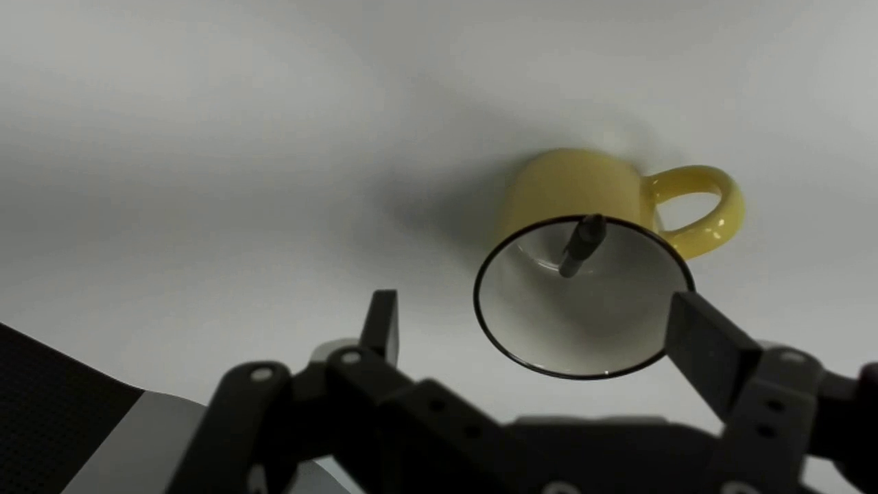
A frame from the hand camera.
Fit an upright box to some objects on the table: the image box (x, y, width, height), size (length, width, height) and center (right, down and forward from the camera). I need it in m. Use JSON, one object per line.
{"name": "yellow mug", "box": [496, 149, 249, 110], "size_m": [0.102, 0.024, 0.076], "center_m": [0.083, -0.028, 0.245]}

